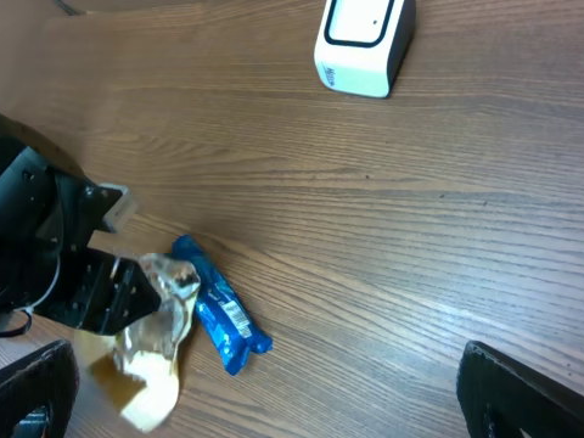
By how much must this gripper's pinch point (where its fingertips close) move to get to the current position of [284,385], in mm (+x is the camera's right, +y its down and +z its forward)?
(-3, 144, 329)

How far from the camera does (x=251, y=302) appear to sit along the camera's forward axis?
1.529ft

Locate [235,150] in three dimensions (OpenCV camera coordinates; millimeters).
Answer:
(-79, -95, 542)

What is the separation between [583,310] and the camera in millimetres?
343

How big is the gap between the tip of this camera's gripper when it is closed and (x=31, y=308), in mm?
283

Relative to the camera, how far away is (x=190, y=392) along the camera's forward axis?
0.466 meters

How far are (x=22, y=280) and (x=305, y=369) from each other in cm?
28.1

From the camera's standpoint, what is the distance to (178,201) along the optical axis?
21.94 inches

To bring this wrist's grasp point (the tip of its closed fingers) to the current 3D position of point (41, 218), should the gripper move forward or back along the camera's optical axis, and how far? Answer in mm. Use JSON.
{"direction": "forward", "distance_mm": 157}

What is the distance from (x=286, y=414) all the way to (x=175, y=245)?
24.4 cm

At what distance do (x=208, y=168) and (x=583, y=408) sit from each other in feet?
1.716

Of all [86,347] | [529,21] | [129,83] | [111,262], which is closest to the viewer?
[111,262]

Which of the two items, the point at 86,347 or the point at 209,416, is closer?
the point at 209,416

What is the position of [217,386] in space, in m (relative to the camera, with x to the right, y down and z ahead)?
(-0.088, 0.195, 0.454)

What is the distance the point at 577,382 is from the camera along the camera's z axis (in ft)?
1.086

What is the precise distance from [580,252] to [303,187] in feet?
0.902

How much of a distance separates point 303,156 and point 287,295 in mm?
171

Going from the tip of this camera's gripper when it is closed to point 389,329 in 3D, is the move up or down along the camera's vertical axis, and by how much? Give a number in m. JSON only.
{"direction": "down", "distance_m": 0.075}

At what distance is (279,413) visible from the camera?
418mm

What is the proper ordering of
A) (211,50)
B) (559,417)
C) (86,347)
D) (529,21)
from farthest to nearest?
1. (211,50)
2. (86,347)
3. (529,21)
4. (559,417)

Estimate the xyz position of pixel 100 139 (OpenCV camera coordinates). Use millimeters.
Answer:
(-339, -141, 673)

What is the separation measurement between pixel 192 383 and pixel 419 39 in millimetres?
492

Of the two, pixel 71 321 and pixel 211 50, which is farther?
pixel 211 50

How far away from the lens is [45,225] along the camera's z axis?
0.855 feet

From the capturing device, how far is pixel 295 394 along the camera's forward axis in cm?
41.6

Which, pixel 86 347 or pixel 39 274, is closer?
pixel 39 274

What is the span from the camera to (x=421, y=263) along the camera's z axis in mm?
404
